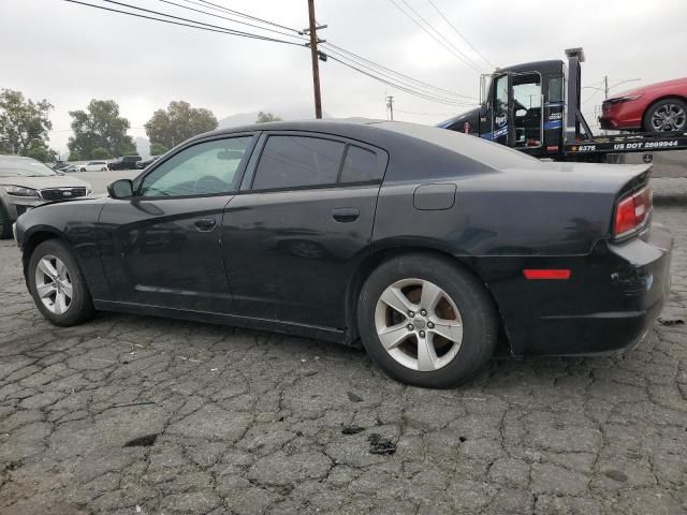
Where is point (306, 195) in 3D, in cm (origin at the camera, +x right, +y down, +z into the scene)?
(-21, -35, 305)

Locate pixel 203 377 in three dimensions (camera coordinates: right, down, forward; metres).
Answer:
(-0.82, 0.70, 3.17)

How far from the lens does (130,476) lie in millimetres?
2211

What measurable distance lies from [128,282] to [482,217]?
2533 millimetres

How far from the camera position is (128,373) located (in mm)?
3264

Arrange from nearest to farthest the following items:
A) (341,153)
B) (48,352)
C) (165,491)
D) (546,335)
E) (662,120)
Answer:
(165,491), (546,335), (341,153), (48,352), (662,120)

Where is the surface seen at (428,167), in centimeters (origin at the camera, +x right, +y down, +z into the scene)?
(44, -46, 279)

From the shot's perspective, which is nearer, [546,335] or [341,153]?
[546,335]

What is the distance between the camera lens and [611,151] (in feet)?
33.2

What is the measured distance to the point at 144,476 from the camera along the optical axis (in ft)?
7.23

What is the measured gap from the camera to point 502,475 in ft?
6.87

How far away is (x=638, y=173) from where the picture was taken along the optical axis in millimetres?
2715

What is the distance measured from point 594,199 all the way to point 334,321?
1470mm

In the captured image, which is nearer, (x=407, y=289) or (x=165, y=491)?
(x=165, y=491)

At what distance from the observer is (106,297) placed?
3.96m

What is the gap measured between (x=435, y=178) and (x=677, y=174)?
376 inches

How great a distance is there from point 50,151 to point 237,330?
8787 cm

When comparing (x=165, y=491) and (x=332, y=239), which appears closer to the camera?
(x=165, y=491)

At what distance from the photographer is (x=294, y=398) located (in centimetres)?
285

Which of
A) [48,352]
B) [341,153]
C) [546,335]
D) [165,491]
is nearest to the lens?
[165,491]

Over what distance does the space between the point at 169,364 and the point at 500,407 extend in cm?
201

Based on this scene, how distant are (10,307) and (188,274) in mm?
2511

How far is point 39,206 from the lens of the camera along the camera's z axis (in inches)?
171
